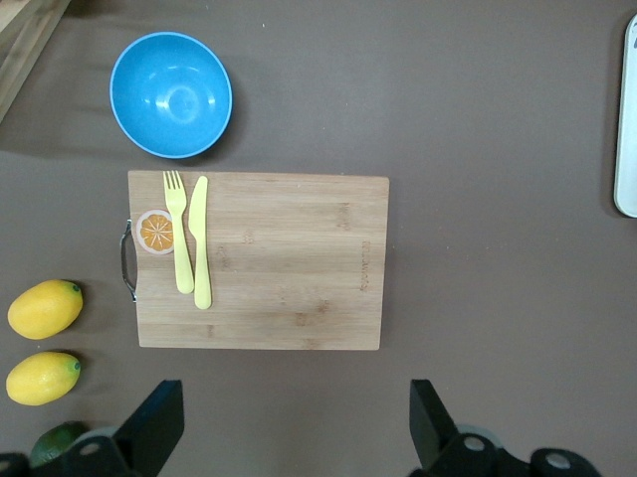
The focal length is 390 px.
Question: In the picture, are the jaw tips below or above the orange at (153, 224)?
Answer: below

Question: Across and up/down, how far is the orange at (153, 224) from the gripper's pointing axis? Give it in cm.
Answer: left: 20.3 centimetres, up: 5.7 centimetres

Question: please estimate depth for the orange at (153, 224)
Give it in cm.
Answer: 48.7 centimetres

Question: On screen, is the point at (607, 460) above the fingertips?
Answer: no

